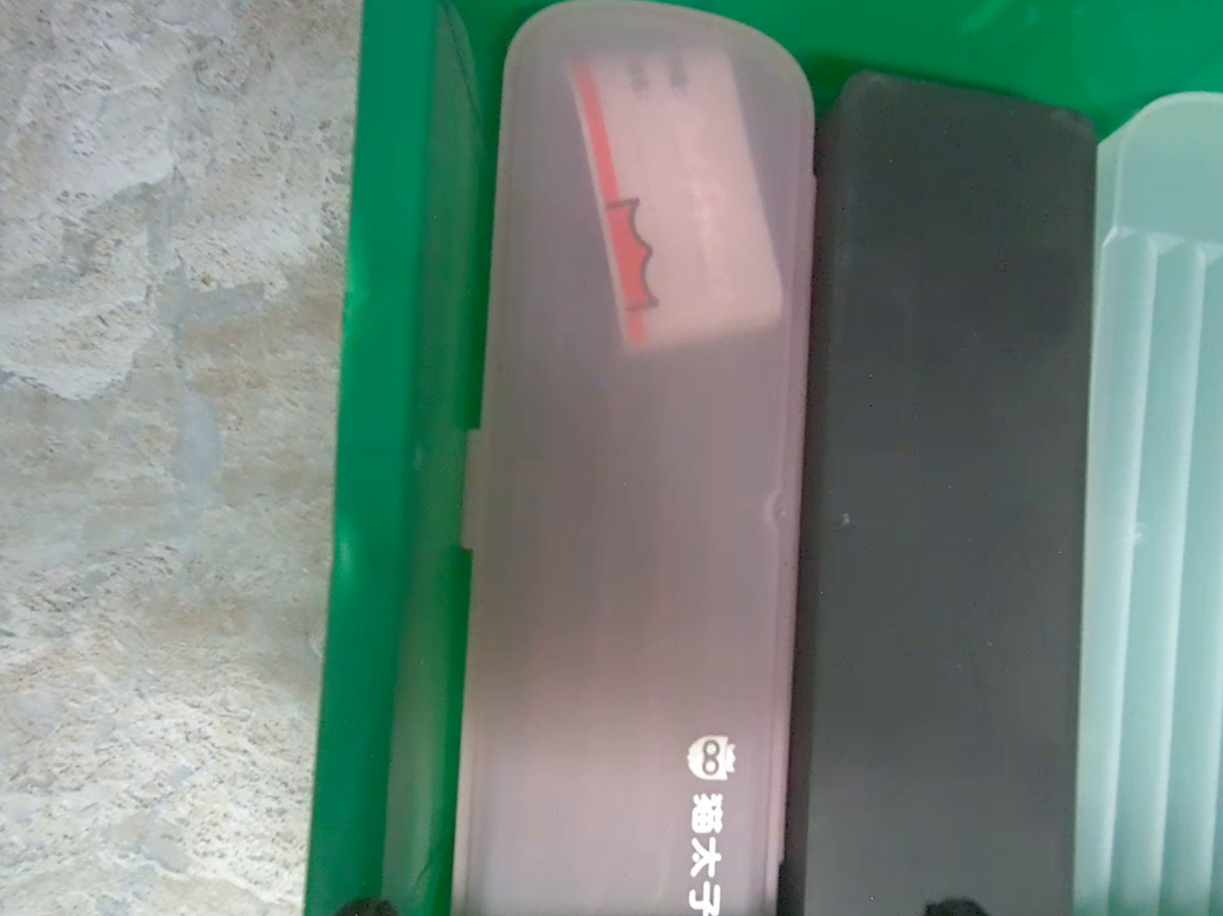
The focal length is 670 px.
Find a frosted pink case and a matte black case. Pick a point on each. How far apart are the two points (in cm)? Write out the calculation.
Frosted pink case: at (642, 418), depth ≈ 15.0 cm
Matte black case: at (946, 423), depth ≈ 15.4 cm
Offset in the image plane ≈ 7.0 cm
Depth offset = 15.4 − 15.0 = 0.4 cm
Straight-line distance = √(offset in the image plane² + depth offset²) = √(7.0² + 0.4²) = 7.0 cm
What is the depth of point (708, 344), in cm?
15.3
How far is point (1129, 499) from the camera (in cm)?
16.6
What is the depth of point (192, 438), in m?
0.159
